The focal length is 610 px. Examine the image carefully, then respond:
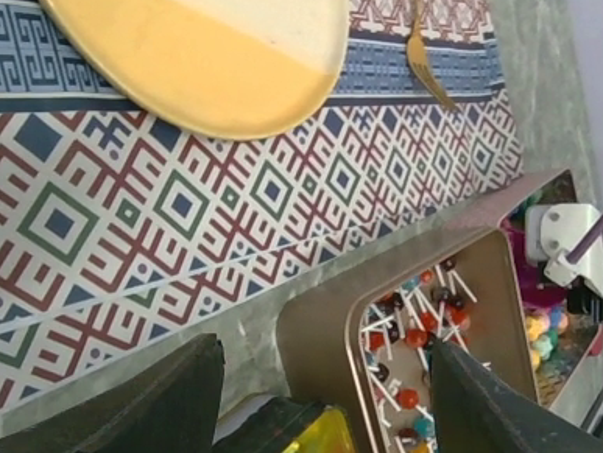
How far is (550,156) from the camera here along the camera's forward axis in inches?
25.29

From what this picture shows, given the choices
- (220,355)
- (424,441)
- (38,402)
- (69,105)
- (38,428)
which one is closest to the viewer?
(38,428)

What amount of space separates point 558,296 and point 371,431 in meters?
0.292

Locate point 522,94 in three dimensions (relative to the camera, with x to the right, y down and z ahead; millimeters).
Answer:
(219, -131, 600)

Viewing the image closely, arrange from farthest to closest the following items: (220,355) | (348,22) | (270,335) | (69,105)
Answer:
(348,22)
(270,335)
(69,105)
(220,355)

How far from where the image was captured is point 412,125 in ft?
1.493

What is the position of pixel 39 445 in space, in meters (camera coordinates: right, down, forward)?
(-0.035, 0.029, 0.081)

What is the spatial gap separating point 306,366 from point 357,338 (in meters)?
0.042

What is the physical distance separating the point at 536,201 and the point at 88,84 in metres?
0.407

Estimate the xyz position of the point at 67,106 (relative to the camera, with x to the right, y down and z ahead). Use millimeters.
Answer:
(-97, -50, 268)

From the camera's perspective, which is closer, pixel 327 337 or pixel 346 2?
pixel 327 337

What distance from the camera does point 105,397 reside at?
103 mm

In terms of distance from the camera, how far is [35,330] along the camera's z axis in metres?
0.249

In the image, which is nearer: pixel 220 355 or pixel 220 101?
pixel 220 355

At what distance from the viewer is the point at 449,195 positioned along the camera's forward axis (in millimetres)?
483

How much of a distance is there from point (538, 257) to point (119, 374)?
288 mm

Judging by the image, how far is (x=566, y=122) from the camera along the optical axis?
26.97 inches

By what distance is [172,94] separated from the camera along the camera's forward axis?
0.980 feet

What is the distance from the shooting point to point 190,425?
12.1 cm

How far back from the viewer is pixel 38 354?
0.816 feet

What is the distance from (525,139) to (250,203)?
0.369 metres

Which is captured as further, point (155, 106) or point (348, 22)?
point (348, 22)

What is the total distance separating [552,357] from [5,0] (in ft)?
1.676
